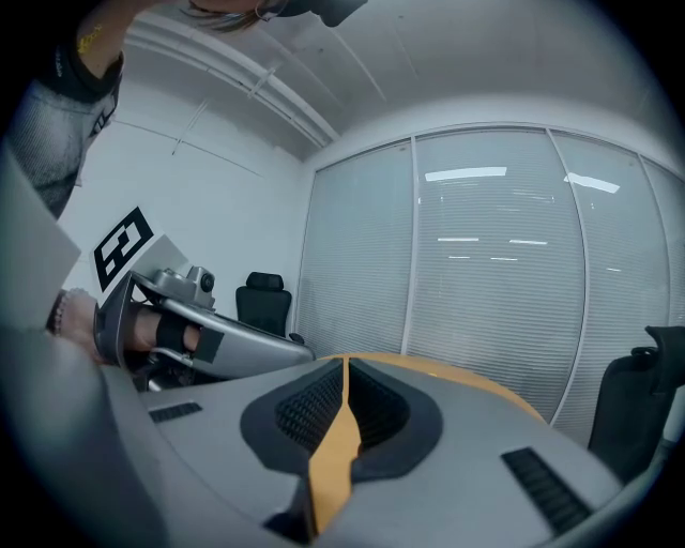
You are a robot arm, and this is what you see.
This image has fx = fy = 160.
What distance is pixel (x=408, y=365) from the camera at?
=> about 78.0cm
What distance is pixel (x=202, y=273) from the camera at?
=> about 12.7cm
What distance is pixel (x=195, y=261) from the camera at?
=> about 109.8cm
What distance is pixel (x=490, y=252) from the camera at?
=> about 74.7cm
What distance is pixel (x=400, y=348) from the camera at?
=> about 99.8cm
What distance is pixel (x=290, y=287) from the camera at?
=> about 170.7cm
